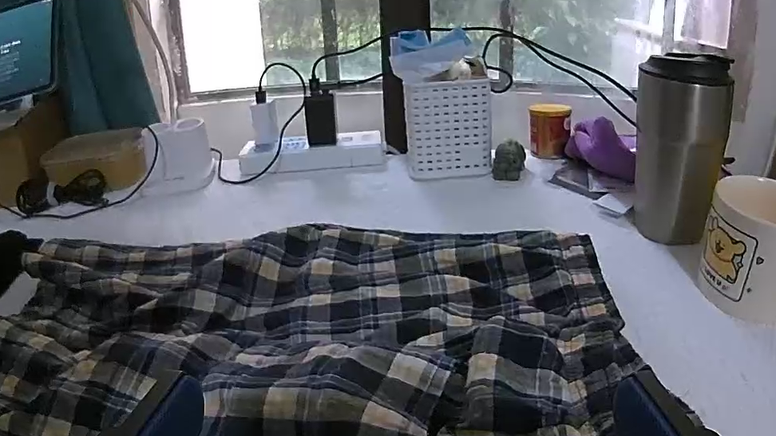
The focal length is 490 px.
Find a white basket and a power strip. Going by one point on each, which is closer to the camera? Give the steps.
White basket: at (446, 115), depth ≈ 53.0 cm
Power strip: at (358, 148), depth ≈ 61.2 cm
Comparison: 53.0 < 61.2
Answer: white basket
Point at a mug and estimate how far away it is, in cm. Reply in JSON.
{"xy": [762, 249], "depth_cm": 27.3}
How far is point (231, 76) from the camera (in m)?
2.134
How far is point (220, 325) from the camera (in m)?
0.330
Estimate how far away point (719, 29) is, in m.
1.695
